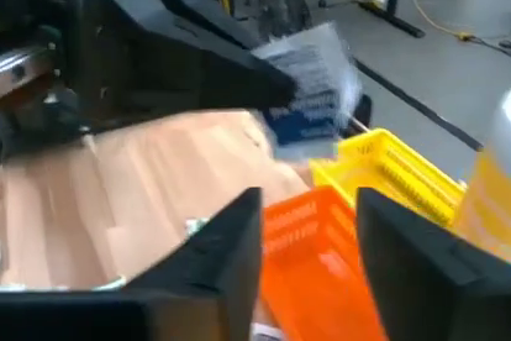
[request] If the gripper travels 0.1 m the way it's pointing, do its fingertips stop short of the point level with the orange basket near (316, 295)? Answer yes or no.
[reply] Yes.
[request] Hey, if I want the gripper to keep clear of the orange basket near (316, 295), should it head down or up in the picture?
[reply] up
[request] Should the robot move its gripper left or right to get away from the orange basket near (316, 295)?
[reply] left
